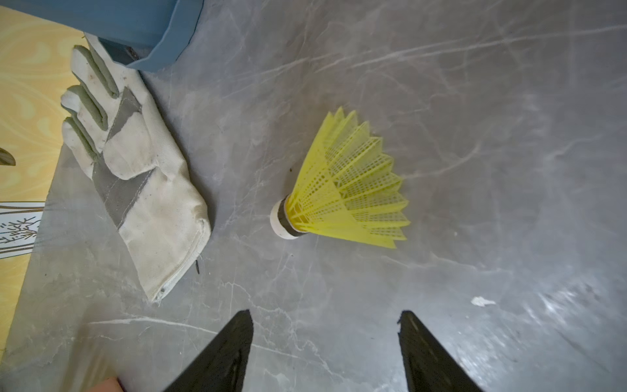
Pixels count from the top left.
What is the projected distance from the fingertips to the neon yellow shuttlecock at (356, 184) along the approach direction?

5.7 centimeters.

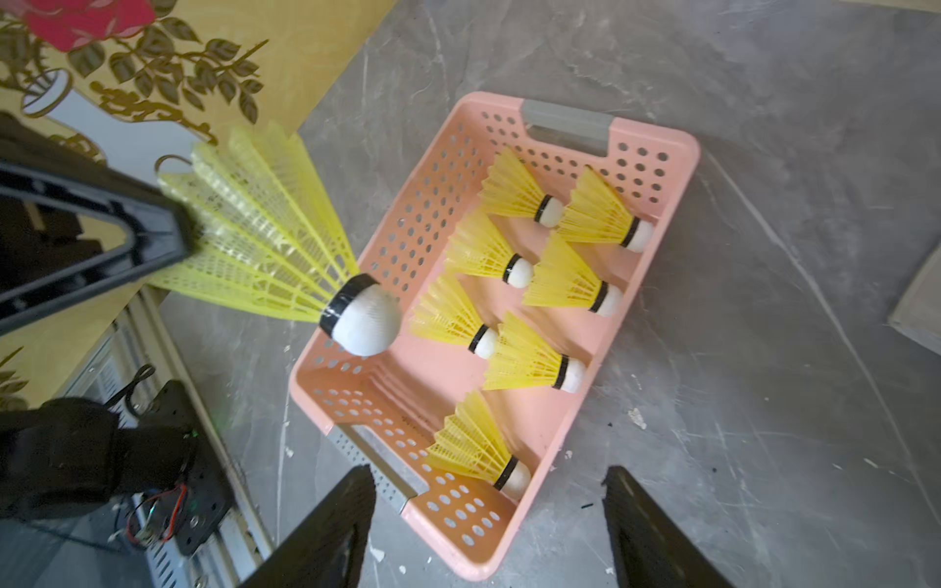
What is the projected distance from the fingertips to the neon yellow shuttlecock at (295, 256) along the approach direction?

2.8 centimeters.

